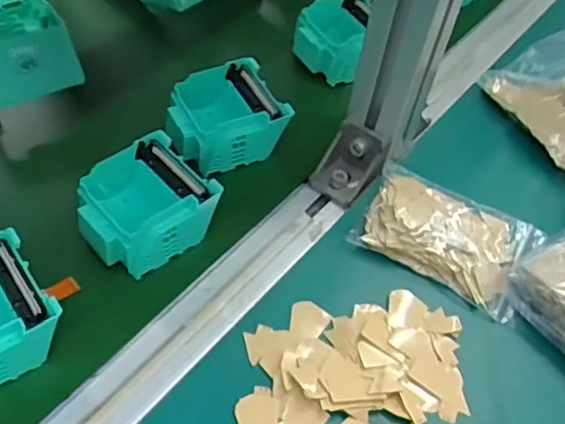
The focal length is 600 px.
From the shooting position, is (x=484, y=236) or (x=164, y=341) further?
(x=484, y=236)

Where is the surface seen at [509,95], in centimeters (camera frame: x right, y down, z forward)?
(18.3, -9.4, 49.7)

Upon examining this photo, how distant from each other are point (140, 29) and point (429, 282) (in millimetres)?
370

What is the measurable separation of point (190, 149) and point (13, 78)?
0.144 meters

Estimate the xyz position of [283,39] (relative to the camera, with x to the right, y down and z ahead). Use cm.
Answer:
(0.1, -16.0, 55.9)

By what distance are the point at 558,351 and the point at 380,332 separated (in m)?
0.107

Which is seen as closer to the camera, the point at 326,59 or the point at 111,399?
the point at 111,399

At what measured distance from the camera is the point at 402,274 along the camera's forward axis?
0.398 m

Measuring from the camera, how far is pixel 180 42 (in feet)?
1.863

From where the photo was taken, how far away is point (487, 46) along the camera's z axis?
0.556 metres

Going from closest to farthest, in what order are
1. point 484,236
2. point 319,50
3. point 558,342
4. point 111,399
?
1. point 111,399
2. point 558,342
3. point 484,236
4. point 319,50

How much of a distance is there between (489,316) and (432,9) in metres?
0.190

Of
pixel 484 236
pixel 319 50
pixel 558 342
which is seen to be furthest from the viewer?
pixel 319 50

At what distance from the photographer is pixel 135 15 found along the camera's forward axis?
585 millimetres

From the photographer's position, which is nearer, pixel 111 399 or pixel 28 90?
pixel 111 399

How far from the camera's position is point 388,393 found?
34.1cm

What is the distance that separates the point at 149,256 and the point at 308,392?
0.419 feet

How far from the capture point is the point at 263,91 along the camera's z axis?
1.497 ft

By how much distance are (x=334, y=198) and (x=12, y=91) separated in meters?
0.255

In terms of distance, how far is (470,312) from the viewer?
38.7 cm

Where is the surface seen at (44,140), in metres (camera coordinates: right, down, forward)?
(-0.191, -0.058, 0.469)

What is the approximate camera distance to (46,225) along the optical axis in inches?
16.02

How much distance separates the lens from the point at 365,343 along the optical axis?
0.360m
